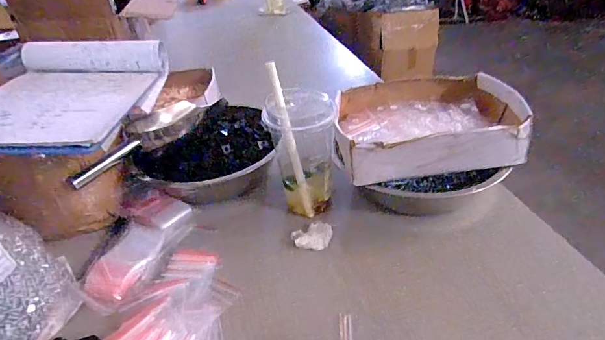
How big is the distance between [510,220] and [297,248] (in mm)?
274

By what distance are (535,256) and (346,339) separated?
248mm

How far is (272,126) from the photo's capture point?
1.620 ft

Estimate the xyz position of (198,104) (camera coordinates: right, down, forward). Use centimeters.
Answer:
(-20.2, -12.7, 76.0)

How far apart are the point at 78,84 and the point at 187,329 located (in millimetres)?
408

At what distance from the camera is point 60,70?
0.632 metres

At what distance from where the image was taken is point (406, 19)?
1471mm

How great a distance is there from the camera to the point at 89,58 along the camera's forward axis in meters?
0.639

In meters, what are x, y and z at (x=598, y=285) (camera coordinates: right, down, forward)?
(0.317, 0.123, 0.418)

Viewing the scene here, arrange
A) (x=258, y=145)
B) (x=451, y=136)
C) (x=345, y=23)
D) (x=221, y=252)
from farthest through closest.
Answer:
(x=345, y=23) → (x=258, y=145) → (x=221, y=252) → (x=451, y=136)

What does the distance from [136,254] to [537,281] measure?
1.586 feet

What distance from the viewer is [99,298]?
17.45 inches

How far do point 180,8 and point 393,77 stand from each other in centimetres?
96.8

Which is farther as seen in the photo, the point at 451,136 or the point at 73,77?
the point at 73,77

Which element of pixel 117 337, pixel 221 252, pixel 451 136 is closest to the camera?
pixel 117 337

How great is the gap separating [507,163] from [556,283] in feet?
0.478

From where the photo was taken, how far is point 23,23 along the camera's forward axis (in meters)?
0.792

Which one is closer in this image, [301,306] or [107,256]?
[301,306]

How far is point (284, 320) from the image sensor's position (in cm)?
41.9

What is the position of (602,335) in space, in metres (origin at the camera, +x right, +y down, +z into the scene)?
(0.305, 0.168, 0.399)

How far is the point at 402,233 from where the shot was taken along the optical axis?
1.675 feet

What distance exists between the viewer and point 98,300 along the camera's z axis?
44.2 cm

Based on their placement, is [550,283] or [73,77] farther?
[73,77]
